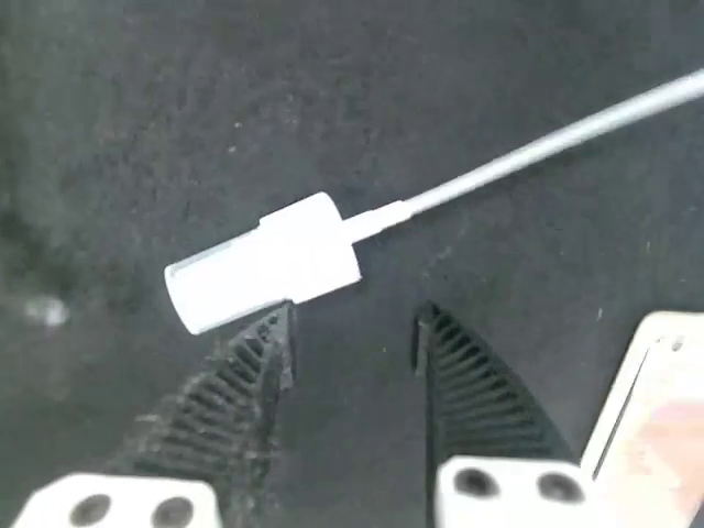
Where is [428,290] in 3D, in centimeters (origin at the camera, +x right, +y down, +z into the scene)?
(2.6, 1.0, 15.4)

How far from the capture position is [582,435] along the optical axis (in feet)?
0.636

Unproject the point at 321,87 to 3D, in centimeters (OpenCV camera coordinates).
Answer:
(-0.6, -4.3, 12.5)

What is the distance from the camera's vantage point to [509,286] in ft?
0.529

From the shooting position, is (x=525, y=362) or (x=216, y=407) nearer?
(x=216, y=407)

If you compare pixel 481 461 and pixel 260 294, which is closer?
pixel 481 461

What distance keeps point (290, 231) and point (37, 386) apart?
0.078 m

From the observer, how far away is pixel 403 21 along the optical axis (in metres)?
0.125

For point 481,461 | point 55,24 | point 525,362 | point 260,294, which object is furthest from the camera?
point 525,362

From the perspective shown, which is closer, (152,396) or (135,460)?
(135,460)

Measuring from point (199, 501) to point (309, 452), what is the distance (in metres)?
0.093

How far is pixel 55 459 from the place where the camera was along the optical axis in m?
0.140

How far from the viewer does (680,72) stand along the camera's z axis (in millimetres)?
151

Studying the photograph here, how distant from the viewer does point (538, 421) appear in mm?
91

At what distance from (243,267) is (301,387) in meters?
0.045

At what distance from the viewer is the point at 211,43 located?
11.5 centimetres

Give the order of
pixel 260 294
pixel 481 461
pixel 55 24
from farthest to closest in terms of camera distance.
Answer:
pixel 260 294 → pixel 55 24 → pixel 481 461

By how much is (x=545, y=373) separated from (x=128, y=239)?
5.64 inches

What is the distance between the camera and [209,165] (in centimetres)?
12.4

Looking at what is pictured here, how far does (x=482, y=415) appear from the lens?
93 millimetres

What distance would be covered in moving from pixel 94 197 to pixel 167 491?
0.074m

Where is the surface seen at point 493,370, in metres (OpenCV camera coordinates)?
(0.031, 0.023, 0.105)
